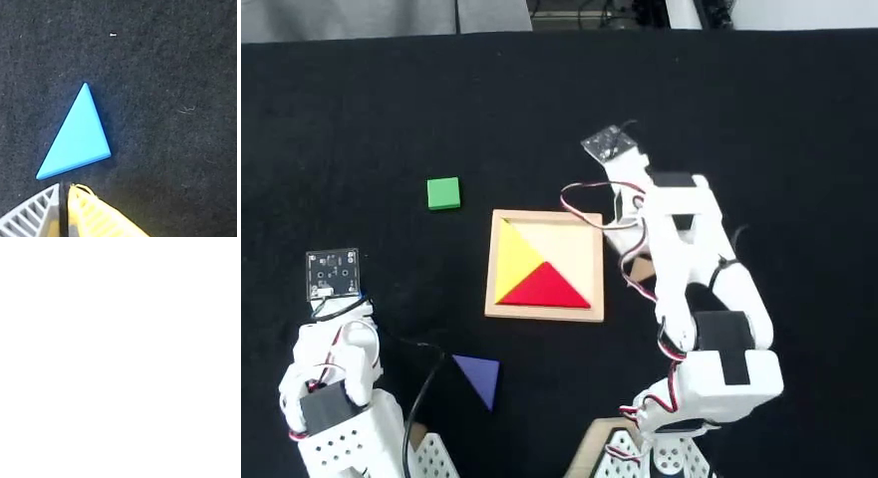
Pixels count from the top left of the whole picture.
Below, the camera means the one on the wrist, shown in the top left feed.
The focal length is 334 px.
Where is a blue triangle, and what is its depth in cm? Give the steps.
Pixel: (75, 135)
Opposite edges: (59, 130), (110, 156)
Apparent size = √((110 − 59)² + (156 − 130)²) = 57 px
Actual size ≈ 2.4 cm
Distance from the camera = focal length × actual size / apparent size = 334 × 2.4 / 57 = 14.1 cm
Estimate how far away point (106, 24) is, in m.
0.157
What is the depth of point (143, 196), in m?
0.140
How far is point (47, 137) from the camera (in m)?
0.152
